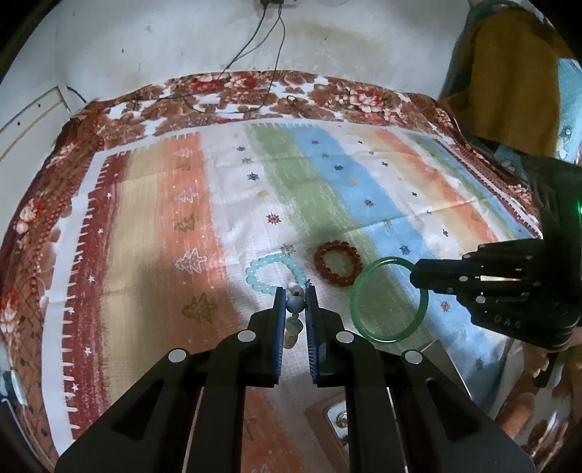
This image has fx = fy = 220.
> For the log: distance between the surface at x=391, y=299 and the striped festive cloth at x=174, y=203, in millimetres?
The 3D distance between the surface at x=391, y=299 and the striped festive cloth at x=174, y=203 comes to 365mm.
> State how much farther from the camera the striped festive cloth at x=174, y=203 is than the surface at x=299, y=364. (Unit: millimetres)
Along the optical axis, the striped festive cloth at x=174, y=203 is offset behind the surface at x=299, y=364 by 116mm.
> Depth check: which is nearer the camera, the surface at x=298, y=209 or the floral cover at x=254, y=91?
Between the surface at x=298, y=209 and the floral cover at x=254, y=91, the lens is nearest to the surface at x=298, y=209.
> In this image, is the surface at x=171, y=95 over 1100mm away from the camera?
No.
